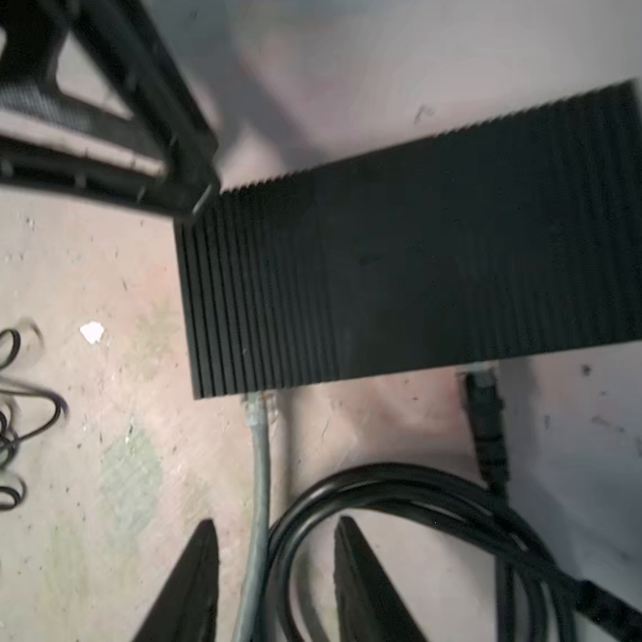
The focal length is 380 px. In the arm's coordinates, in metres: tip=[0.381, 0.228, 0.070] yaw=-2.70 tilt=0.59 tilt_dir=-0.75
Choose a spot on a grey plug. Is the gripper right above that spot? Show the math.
Grey plug: pixel (257, 405)
Going straight down, the gripper lands at: (301, 470)
Error right in the picture ≈ -0.014 m
Error up in the picture ≈ 0.024 m
Picture right, in the arm's axes = (cos(yaw), sin(yaw)) = (cos(-2.70), sin(-2.70)) = (-0.904, -0.427)
Picture up, in the arm's axes = (-sin(yaw), cos(yaw)) = (0.427, -0.904)
Move = error right × picture right + error up × picture up = -0.014 × (-0.904, -0.427) + 0.024 × (0.427, -0.904) = (0.023, -0.016) m
Goal = tip + move = (0.381, 0.228) + (0.023, -0.016) = (0.404, 0.212) m
Distance to move = √(0.023² + (-0.016)²) = 0.028 m
Lined up (within 0.02 m)? 0.028 ≥ 0.02, so no
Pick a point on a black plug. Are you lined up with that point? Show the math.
Black plug: pixel (480, 393)
Going straight down, the gripper lands at: (301, 470)
Error right in the picture ≈ 0.060 m
Error up in the picture ≈ 0.030 m
Picture right, in the arm's axes = (cos(yaw), sin(yaw)) = (cos(-2.70), sin(-2.70)) = (-0.904, -0.427)
Picture up, in the arm's axes = (-sin(yaw), cos(yaw)) = (0.427, -0.904)
Move = error right × picture right + error up × picture up = 0.060 × (-0.904, -0.427) + 0.030 × (0.427, -0.904) = (-0.041, -0.053) m
Goal = tip + move = (0.381, 0.228) + (-0.041, -0.053) = (0.340, 0.175) m
Distance to move = √((-0.041)² + (-0.053)²) = 0.067 m
Lined up (within 0.02 m)? 0.067 ≥ 0.02, so no
